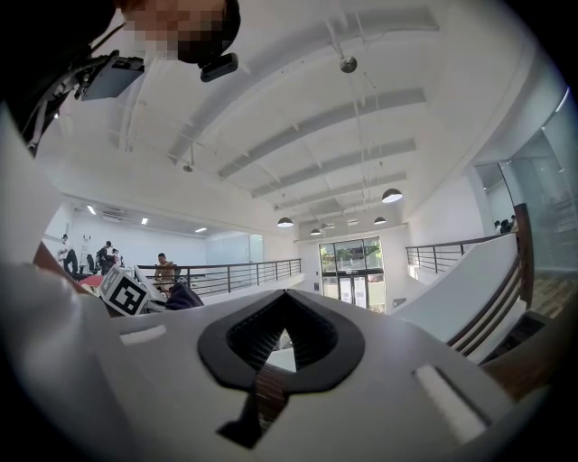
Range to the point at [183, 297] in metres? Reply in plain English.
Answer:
In camera coordinates, the point at [183, 297] has a depth of 0.21 m.
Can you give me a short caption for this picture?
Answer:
Fisheye gripper view of a bright white hall
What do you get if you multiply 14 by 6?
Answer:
Multiplying 14 by 6 gives 84.
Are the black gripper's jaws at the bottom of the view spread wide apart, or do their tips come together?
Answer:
The tips of the jaws come together, with a gap left between them lower down.
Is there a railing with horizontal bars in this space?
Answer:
Yes, railings with horizontal bars run along the upper level.
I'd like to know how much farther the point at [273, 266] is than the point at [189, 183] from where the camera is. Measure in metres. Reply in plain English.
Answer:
The depth offset of the point at [273, 266] relative to the point at [189, 183] is 2.42 m.
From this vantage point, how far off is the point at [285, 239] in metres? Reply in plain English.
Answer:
In this image, the depth of the point at [285, 239] is roughly 6.22 m.
